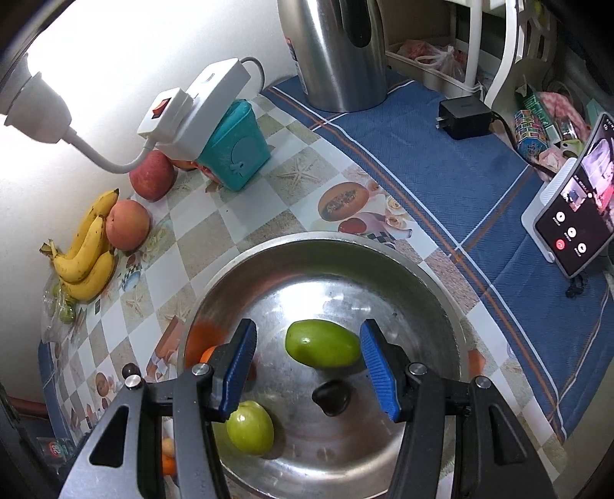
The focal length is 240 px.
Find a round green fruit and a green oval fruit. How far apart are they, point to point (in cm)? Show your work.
Round green fruit: pixel (250, 426), depth ~ 14.7 cm
Green oval fruit: pixel (322, 344), depth ~ 15.7 cm
Difference in the image plane ~ 8.9 cm
Depth difference = 15.7 - 14.7 = 1.0 cm
Total distance = sqrt(difference in the image plane**2 + depth difference**2) = sqrt(8.9**2 + 1.0**2) = 9.0 cm
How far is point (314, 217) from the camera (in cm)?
22.6
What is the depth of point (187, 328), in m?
0.19
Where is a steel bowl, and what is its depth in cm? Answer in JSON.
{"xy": [401, 301], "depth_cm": 17.4}
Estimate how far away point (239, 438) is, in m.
0.14
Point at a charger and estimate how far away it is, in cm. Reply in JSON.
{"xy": [466, 117], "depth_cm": 18.6}
